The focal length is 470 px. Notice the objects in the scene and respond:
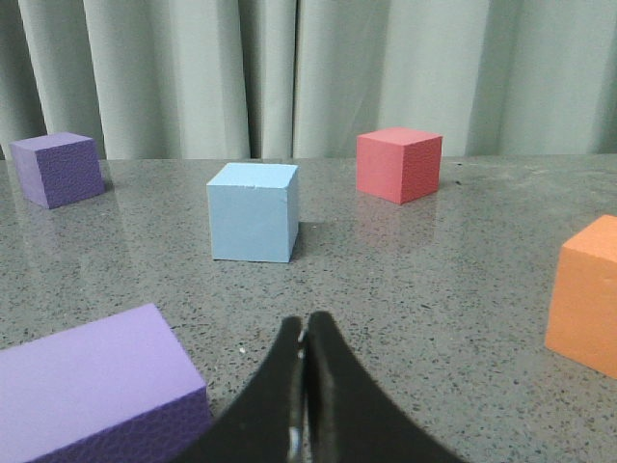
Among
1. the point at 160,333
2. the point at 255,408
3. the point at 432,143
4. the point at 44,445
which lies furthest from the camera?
the point at 432,143

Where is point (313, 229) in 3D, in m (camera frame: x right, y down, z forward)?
(0.007, 0.008, 0.418)

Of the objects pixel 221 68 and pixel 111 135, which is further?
pixel 111 135

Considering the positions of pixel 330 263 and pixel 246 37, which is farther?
pixel 246 37

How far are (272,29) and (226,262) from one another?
33.9cm

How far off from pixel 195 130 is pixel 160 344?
50.7 centimetres

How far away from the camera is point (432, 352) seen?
0.854ft

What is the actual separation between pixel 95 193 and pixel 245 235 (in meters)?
0.236

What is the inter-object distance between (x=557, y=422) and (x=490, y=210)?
26.1 cm

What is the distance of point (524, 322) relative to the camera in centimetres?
28.4

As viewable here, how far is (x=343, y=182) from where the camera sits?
0.537 m

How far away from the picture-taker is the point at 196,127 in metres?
0.641

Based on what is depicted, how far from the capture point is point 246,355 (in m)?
0.261

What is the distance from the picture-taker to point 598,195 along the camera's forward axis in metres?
0.481

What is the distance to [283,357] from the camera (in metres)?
0.091

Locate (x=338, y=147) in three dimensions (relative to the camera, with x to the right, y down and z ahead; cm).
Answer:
(4.6, -10.0, 65.2)

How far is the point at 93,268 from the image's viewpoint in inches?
14.10

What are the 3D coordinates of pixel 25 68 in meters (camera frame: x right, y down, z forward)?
(-0.375, -0.204, 0.642)

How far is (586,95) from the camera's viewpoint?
60.6 cm

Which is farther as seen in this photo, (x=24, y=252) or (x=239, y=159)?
(x=239, y=159)

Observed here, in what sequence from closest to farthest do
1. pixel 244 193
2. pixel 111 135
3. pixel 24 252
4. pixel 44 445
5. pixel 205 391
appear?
pixel 44 445 < pixel 205 391 < pixel 244 193 < pixel 24 252 < pixel 111 135

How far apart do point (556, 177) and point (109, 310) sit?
47.9cm

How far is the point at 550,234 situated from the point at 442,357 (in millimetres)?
201
